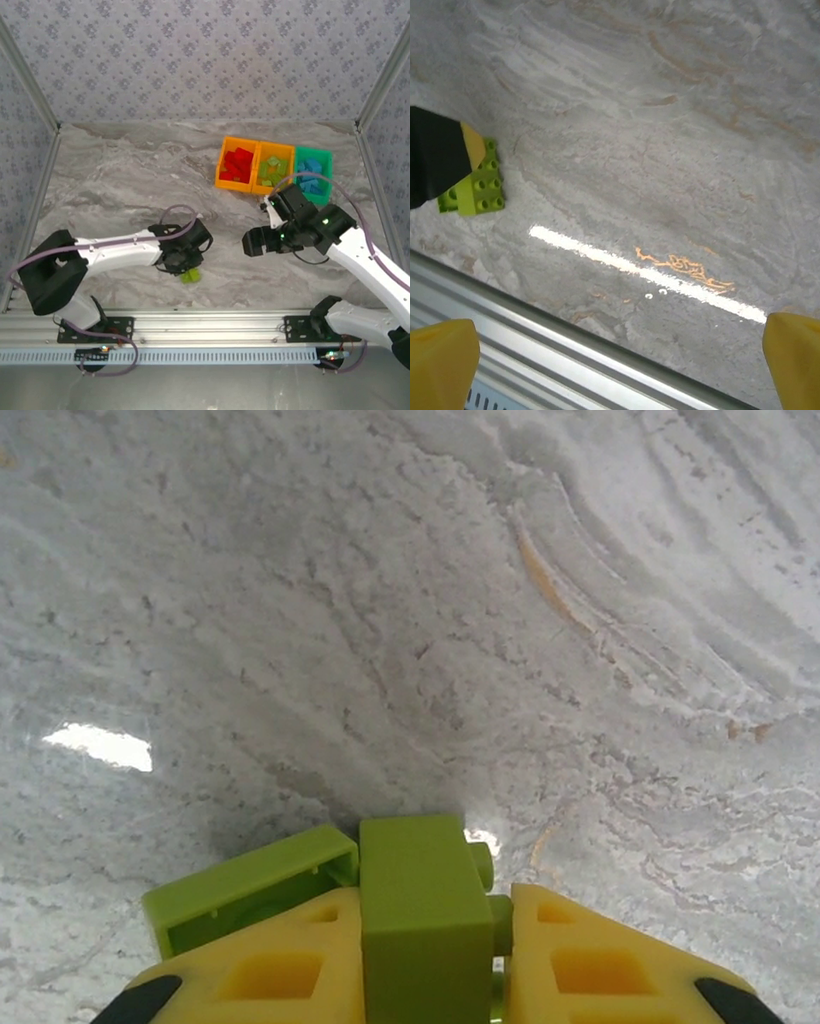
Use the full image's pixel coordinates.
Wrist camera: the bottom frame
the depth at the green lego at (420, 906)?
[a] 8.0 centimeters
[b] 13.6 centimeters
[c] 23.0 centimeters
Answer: a
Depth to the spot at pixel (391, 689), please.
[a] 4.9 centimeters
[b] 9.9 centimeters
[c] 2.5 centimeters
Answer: b
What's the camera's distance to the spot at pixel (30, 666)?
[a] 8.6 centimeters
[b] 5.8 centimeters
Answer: a
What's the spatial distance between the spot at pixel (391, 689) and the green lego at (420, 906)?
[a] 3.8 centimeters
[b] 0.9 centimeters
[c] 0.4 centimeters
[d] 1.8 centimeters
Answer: a
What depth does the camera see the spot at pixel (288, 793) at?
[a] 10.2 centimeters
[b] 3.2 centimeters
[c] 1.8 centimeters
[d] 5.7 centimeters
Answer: a
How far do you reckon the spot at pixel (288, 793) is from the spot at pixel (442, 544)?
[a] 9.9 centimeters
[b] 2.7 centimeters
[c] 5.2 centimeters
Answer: c
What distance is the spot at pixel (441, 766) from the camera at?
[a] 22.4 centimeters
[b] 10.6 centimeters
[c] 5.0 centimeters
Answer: b
